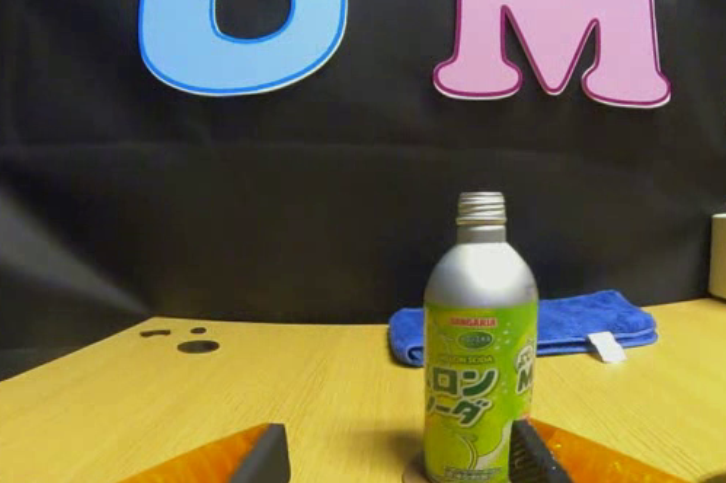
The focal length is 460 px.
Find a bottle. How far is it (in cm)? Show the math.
Pixel: (485, 291)
Edge pixels: (425, 342), (536, 342)
Size in the image = 536 − 425 = 111 px
Real size ≈ 5.4 cm
Depth = focal length × real size / size in the image = 460 × 5.4 / 111 = 22.4 cm
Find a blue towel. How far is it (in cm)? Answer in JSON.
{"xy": [588, 313], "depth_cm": 51.8}
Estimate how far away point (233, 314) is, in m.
0.56
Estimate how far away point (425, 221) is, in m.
0.55
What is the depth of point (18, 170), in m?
0.47
